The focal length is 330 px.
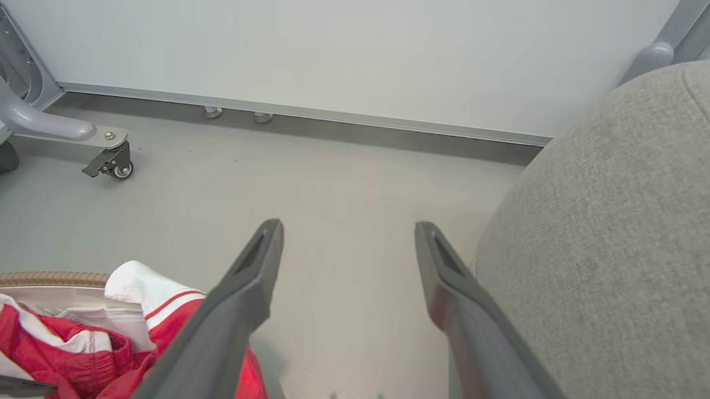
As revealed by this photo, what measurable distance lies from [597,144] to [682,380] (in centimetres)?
12.9

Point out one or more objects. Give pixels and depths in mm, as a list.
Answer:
- clothing (80, 358): 259 mm
- seat (633, 244): 148 mm
- caster (114, 163): 511 mm

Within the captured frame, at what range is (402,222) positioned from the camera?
0.506 m

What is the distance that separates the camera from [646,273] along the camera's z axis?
0.138m

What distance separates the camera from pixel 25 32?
51.4 cm

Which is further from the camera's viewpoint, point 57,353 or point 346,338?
point 346,338

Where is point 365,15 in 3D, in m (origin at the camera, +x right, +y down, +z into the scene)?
(0.014, -0.240, 0.429)

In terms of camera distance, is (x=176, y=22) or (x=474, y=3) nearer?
(x=474, y=3)

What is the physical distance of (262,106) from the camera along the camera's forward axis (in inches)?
22.33

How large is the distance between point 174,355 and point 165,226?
0.496 metres

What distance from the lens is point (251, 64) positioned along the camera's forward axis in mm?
506

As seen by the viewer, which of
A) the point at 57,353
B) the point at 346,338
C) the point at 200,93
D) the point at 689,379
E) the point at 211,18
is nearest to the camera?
the point at 689,379

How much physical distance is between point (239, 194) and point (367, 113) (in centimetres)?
24.9

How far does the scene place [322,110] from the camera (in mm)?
554

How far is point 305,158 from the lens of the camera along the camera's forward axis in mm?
590

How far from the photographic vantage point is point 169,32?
48.4cm

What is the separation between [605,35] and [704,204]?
376 mm

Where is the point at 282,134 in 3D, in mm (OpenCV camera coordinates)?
(-140, -125, 630)
